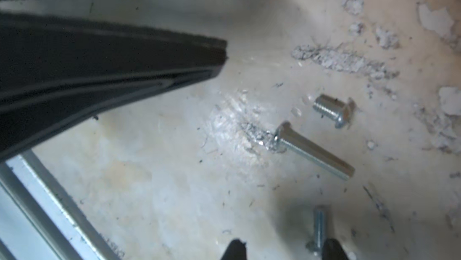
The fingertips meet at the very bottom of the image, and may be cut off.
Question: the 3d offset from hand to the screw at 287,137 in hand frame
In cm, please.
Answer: 0.7 cm right, 2.6 cm up, 2.8 cm forward.

